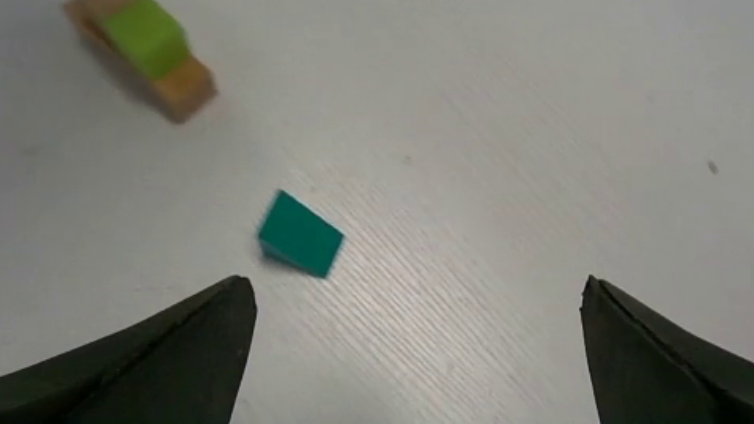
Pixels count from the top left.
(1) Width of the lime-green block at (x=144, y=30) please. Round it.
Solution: 3 centimetres
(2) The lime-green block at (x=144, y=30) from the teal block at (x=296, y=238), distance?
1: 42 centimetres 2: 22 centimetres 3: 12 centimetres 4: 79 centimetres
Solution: 3
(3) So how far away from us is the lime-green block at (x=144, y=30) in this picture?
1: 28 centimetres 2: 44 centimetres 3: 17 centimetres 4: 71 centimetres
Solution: 1
